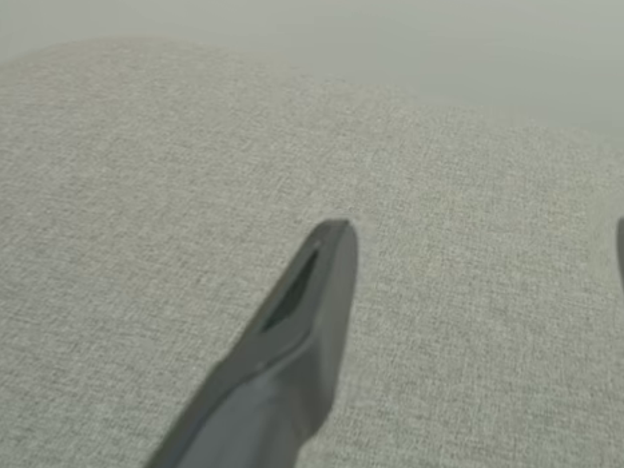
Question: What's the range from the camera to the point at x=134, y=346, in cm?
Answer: The depth is 24.8 centimetres.

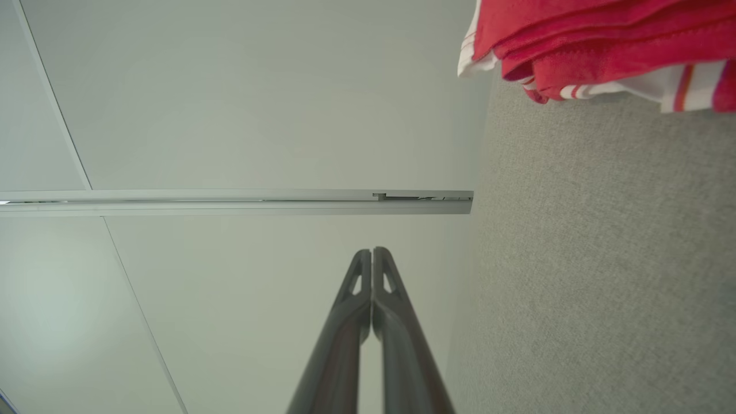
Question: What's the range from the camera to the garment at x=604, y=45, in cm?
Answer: The depth is 11.5 centimetres.

